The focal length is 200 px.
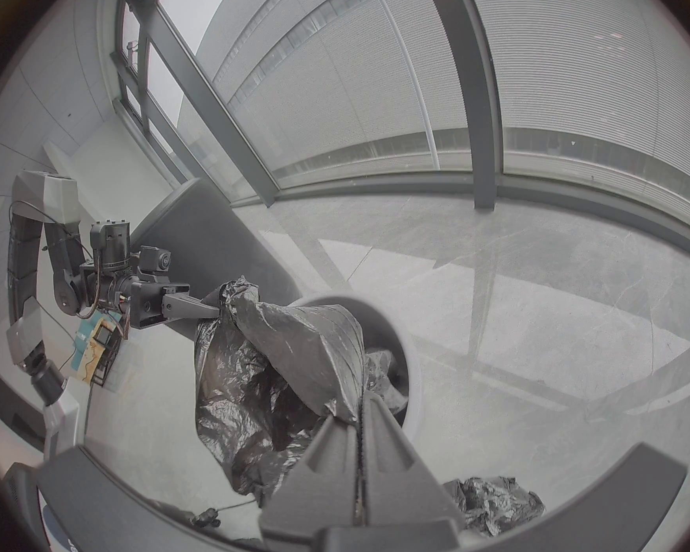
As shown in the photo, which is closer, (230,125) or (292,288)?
(292,288)

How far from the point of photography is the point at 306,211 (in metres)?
1.119

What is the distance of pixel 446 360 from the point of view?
13.76 inches

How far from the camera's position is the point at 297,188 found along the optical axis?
1.324 m

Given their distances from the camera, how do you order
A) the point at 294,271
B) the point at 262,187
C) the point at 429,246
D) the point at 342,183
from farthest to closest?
the point at 262,187, the point at 342,183, the point at 294,271, the point at 429,246

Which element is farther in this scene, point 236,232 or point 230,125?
point 230,125

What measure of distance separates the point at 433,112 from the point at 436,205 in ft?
1.055

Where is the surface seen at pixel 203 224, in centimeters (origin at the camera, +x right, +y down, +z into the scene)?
(-27.9, -10.3, 35.1)

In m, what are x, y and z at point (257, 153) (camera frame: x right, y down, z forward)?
(-0.633, -0.884, 1.287)

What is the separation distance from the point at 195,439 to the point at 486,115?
1270mm

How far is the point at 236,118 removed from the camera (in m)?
1.089

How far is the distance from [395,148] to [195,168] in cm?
259.3

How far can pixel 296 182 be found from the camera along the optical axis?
4.328 ft

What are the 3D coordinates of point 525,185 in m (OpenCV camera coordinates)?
(0.538, -0.281, 0.451)

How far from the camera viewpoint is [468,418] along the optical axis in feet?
0.874

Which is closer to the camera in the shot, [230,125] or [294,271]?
[294,271]

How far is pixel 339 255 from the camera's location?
2.353 feet

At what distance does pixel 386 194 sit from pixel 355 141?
276mm

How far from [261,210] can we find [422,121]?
141.7 centimetres

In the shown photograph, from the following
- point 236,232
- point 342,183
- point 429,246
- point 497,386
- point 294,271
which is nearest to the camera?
point 497,386

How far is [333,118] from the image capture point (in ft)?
2.517

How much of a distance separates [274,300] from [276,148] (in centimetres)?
109.6

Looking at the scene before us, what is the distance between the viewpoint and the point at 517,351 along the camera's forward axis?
0.949 ft
